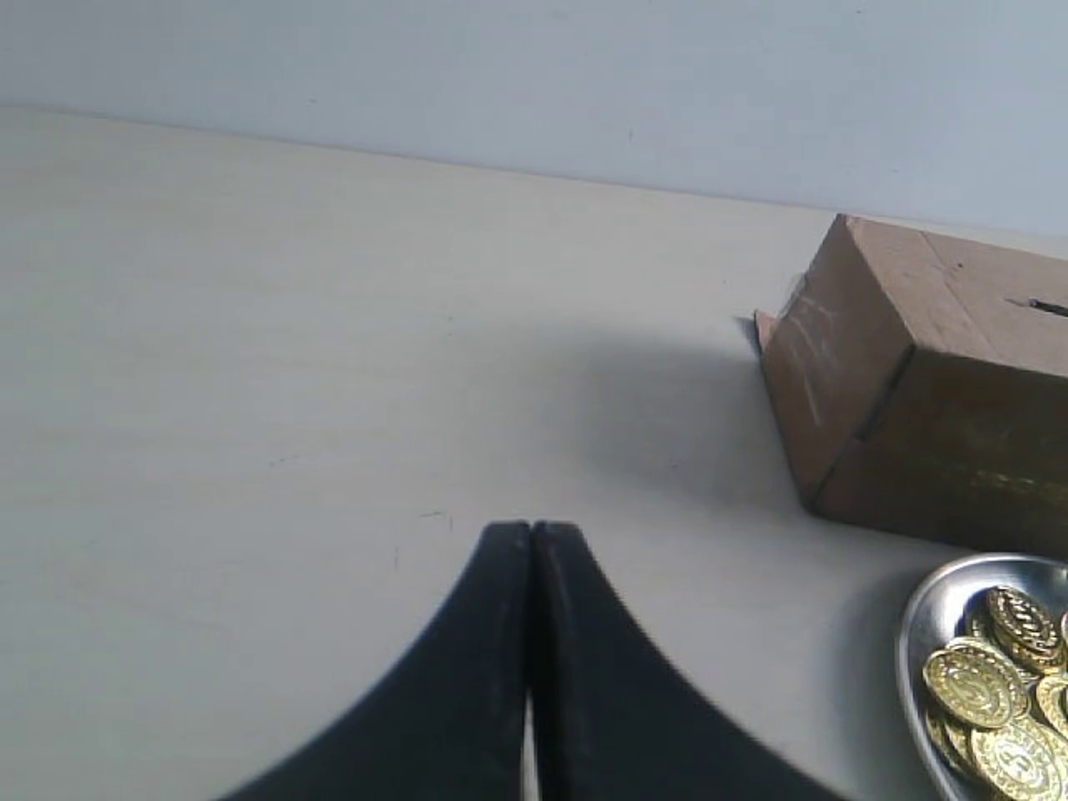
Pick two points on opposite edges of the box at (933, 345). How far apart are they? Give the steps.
Actual span ≈ 16.3 cm
Edges: (896, 532), (955, 239)
Span in the image = √((955 − 896)² + (532 − 239)²) = 299 px
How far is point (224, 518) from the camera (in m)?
0.33
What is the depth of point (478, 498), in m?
0.37
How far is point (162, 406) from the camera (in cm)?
37.8
